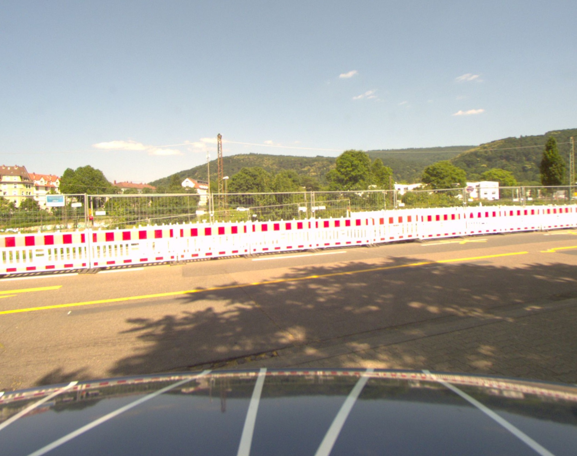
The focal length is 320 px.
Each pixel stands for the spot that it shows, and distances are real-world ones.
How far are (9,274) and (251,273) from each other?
5.81 metres

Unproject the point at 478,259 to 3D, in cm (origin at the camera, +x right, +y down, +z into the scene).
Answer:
(514, 83, 921)

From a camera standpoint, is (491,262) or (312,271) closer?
(312,271)

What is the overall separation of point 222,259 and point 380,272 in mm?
4362

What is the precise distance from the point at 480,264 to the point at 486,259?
2.71ft

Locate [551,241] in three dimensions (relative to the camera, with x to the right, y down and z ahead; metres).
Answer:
(9.13, 0.45, 11.94)

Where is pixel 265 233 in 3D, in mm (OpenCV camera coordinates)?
(-748, 166, 9624)

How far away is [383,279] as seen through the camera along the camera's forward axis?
7.24m

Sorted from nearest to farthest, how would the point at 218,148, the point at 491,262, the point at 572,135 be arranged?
the point at 491,262
the point at 218,148
the point at 572,135

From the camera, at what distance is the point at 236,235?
934 cm

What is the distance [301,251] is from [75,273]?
20.9 ft

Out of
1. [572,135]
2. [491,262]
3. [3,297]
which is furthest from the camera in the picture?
[572,135]

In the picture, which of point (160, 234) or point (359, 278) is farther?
point (160, 234)

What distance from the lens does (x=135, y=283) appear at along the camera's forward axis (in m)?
7.30

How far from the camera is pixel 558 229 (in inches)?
620

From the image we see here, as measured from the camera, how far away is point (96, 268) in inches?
302

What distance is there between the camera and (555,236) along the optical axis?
43.8ft

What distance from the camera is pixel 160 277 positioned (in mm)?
7898

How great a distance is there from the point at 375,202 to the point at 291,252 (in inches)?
782

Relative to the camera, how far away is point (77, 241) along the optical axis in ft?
25.0

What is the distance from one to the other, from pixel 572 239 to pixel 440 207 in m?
13.3

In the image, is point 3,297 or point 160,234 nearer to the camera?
point 3,297

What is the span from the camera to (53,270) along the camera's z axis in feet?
25.2
